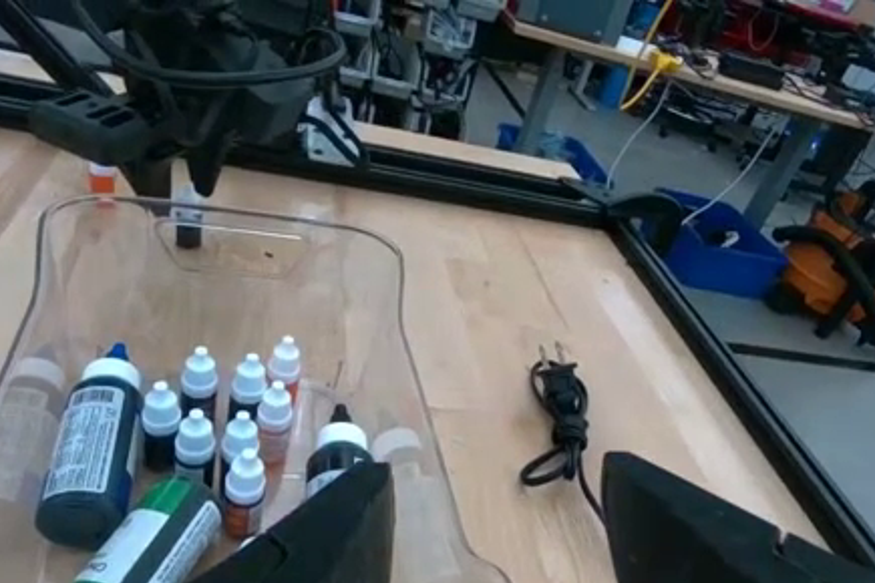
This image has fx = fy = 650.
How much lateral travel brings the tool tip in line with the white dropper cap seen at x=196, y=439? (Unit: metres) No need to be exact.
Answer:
0.12 metres left.
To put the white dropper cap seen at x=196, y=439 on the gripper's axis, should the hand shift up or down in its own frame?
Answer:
Down.
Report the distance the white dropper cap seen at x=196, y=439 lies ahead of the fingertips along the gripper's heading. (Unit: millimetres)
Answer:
177 millimetres.
